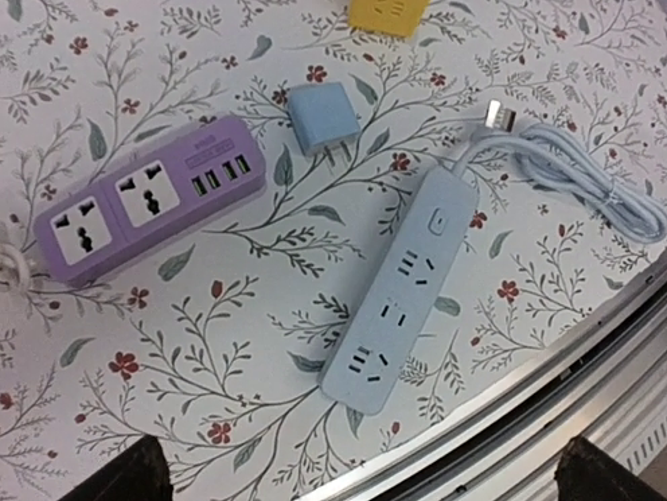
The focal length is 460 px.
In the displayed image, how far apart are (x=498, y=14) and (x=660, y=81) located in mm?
245

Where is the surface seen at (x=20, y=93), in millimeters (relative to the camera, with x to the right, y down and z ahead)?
(-250, -120, 292)

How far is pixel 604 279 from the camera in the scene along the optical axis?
14.33 inches

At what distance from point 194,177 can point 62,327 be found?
138mm

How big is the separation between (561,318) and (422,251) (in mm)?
150

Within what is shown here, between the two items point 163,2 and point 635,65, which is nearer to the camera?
point 163,2

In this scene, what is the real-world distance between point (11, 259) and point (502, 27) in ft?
1.511

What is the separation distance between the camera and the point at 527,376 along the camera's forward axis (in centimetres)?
33.1

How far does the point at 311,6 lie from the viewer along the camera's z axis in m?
0.353

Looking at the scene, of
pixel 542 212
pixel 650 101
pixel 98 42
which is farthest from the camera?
pixel 650 101

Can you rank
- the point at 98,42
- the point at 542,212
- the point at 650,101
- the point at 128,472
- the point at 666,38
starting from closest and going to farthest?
the point at 128,472
the point at 98,42
the point at 542,212
the point at 650,101
the point at 666,38

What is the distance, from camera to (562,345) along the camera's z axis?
345mm

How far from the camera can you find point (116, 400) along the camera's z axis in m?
0.273

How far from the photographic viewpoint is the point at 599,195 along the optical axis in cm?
34.6

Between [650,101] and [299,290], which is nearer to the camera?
[299,290]

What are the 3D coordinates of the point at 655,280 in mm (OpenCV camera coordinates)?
(325, 33, 385)

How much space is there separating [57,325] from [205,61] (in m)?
0.222

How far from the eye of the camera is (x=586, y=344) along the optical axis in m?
0.352

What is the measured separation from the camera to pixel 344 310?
314 mm

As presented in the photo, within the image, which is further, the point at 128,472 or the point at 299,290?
the point at 299,290

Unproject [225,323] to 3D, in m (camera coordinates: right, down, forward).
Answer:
(-0.072, 0.049, 0.297)

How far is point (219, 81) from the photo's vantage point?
325mm

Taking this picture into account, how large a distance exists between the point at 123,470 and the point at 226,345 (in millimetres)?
218
